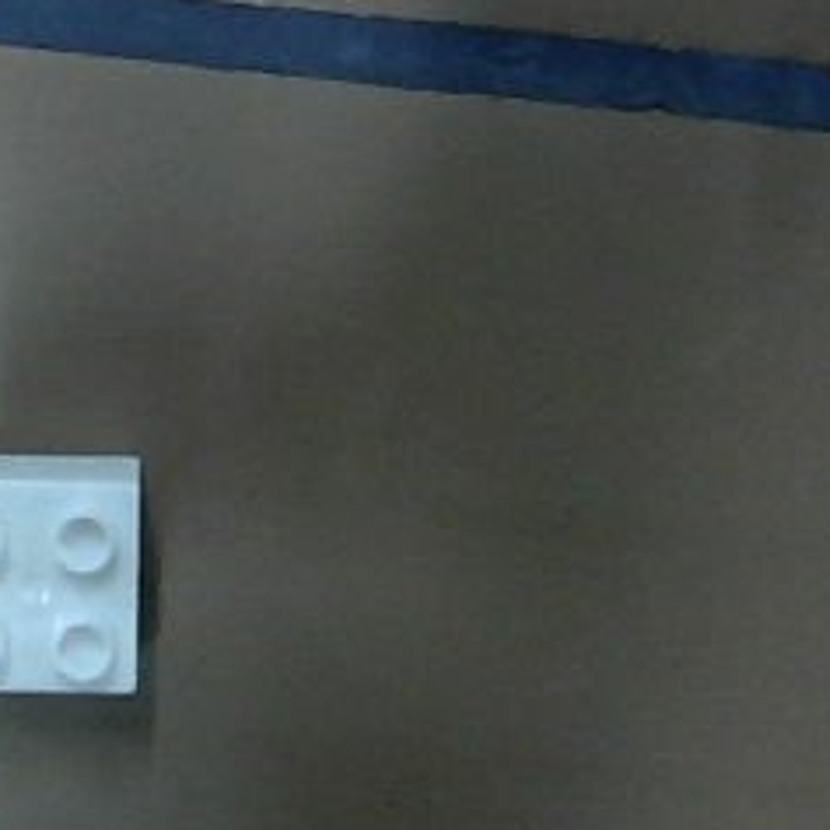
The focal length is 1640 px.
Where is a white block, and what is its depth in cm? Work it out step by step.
Pixel: (26, 534)
Edge pixels: (29, 457), (29, 691)
Span in the image = 691 - 457 = 234 px
True span ≈ 3.3 cm
Distance from the camera = focal length × true span / span in the image = 1640 × 3.3 / 234 = 23.1 cm
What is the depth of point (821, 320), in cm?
22.5
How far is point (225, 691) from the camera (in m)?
0.237
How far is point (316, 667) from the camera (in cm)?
23.7
